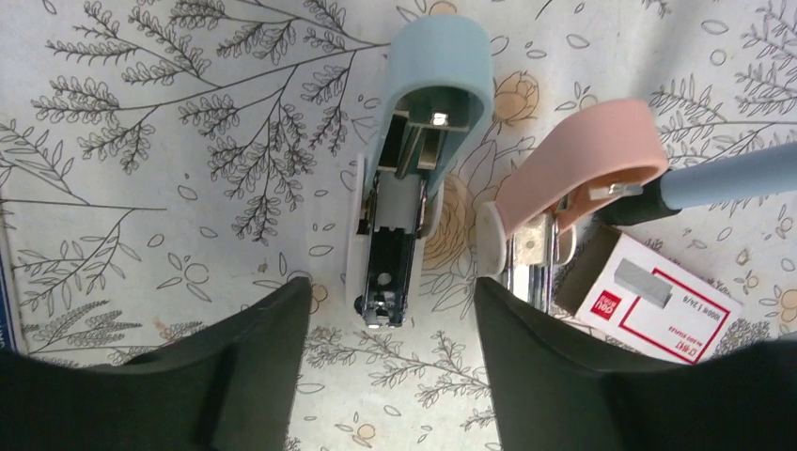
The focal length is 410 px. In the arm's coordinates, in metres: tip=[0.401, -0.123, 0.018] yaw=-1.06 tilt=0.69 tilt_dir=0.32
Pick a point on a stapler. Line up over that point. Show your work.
Stapler: pixel (438, 86)
Where the gripper would land: (394, 280)
Error right in the image ≈ 0.001 m
Error up in the image ≈ 0.060 m
Image right, in the arm's axes = (cos(yaw), sin(yaw)) = (cos(-1.06), sin(-1.06)) = (0.489, -0.872)
Image up, in the arm's axes = (-sin(yaw), cos(yaw)) = (0.872, 0.489)
Move = error right * image right + error up * image up = 0.001 * (0.489, -0.872) + 0.060 * (0.872, 0.489) = (0.053, 0.028) m
Target = tip + move = (0.401, -0.123) + (0.053, 0.028) = (0.454, -0.095) m
Distance to move = sqrt(0.053^2 + 0.028^2) = 0.060 m
Lined up before moving (within 0.02 m)? 0.060 >= 0.02, so no
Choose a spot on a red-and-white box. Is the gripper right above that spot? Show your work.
Red-and-white box: pixel (629, 293)
Where the gripper would land: (394, 280)
Error right in the image ≈ 0.089 m
Error up in the image ≈ -0.006 m
Image right, in the arm's axes = (cos(yaw), sin(yaw)) = (cos(-1.06), sin(-1.06)) = (0.489, -0.872)
Image up, in the arm's axes = (-sin(yaw), cos(yaw)) = (0.872, 0.489)
Move = error right * image right + error up * image up = 0.089 * (0.489, -0.872) + (-0.006) * (0.872, 0.489) = (0.038, -0.081) m
Target = tip + move = (0.401, -0.123) + (0.038, -0.081) = (0.439, -0.204) m
Distance to move = sqrt(0.038^2 + (-0.081)^2) = 0.089 m
Lined up (within 0.02 m)? 0.089 >= 0.02, so no
